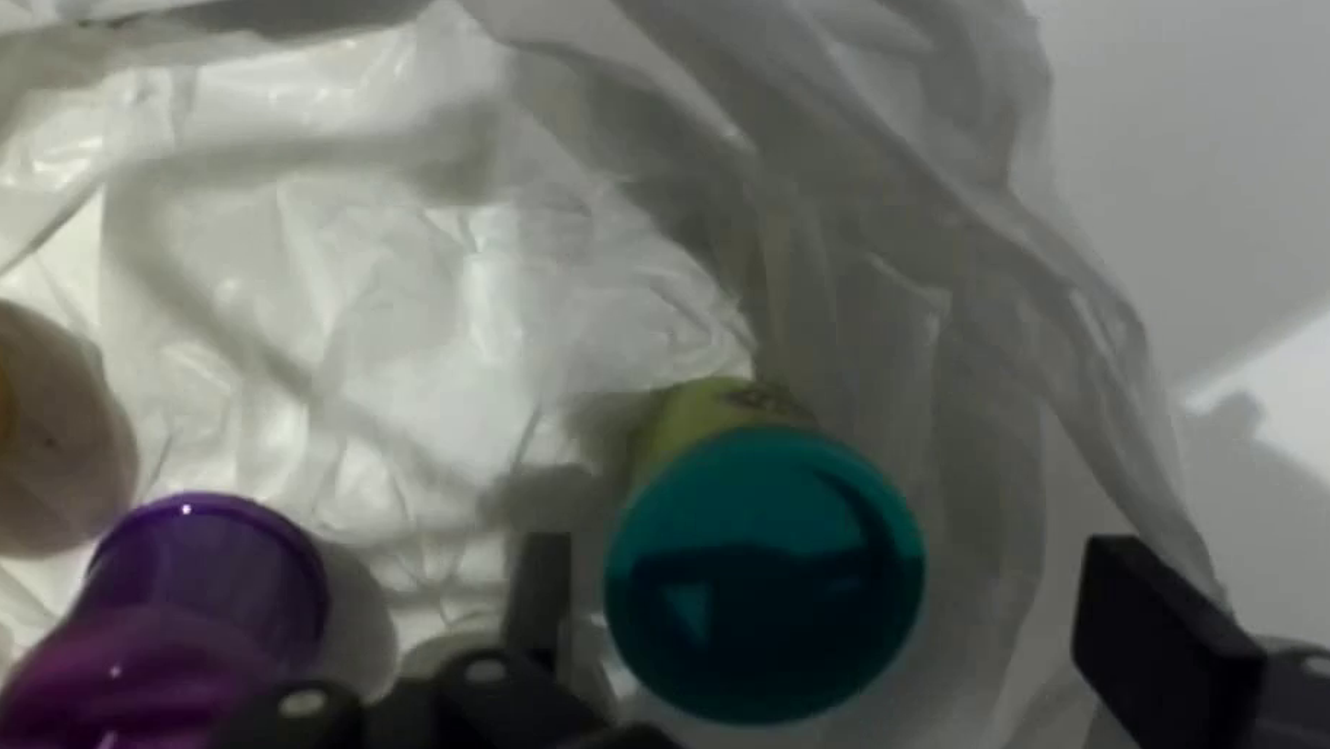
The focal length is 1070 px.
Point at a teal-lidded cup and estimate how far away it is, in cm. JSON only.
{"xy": [765, 573], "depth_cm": 16.7}
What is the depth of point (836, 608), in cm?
17.0
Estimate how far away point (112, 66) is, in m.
0.176
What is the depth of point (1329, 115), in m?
0.211
